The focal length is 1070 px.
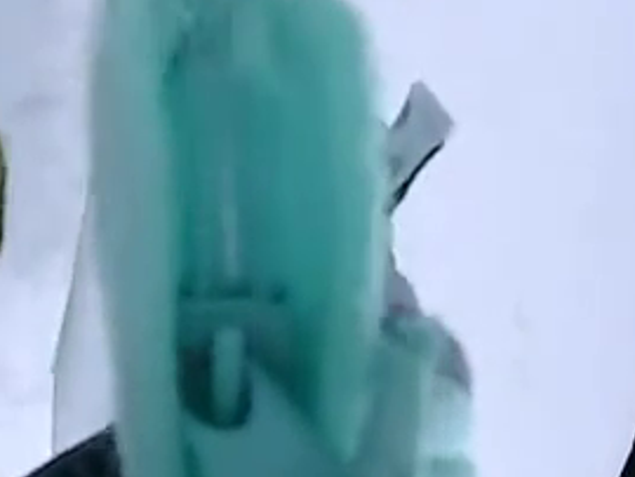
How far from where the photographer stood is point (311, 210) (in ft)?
0.342

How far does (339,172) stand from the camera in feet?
0.340

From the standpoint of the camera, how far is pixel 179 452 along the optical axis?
10.7 cm

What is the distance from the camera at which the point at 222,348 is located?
10.3cm

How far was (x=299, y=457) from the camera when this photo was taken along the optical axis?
0.320 feet

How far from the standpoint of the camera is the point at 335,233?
103mm

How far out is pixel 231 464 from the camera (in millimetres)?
102

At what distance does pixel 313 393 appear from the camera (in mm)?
100
